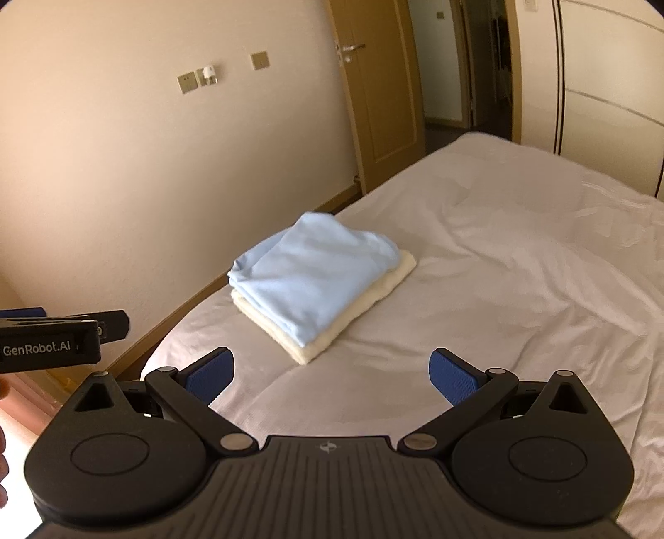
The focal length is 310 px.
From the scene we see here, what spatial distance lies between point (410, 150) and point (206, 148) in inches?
64.05

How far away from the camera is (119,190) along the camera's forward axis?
1021 millimetres

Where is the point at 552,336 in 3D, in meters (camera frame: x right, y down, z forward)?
(0.406, 0.097, 0.459)

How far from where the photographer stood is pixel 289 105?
1444 millimetres

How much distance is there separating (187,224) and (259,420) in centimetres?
116.7

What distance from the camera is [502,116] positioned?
326.5 cm

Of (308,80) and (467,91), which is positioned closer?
(308,80)

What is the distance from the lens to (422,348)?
1.659ft

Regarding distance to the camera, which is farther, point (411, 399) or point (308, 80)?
point (308, 80)

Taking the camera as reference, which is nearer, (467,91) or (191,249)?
(191,249)

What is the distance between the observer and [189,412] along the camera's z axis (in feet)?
0.22

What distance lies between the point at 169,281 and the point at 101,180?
0.60m

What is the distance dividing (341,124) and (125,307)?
5.270 ft

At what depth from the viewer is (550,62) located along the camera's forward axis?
3.871ft

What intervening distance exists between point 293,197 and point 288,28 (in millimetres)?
995

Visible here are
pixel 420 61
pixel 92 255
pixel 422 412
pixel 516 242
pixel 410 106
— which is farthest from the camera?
pixel 420 61

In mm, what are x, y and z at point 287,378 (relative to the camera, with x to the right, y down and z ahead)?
(-75, 157, 491)

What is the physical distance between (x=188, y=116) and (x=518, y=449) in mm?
1470

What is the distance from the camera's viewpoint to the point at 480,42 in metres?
2.45

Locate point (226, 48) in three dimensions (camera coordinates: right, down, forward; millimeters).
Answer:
(-489, -1083, 1060)

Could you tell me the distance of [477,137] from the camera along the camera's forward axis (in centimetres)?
111.5

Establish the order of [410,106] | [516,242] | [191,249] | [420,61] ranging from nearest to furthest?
1. [516,242]
2. [191,249]
3. [410,106]
4. [420,61]

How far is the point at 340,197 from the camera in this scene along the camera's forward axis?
203.4 centimetres
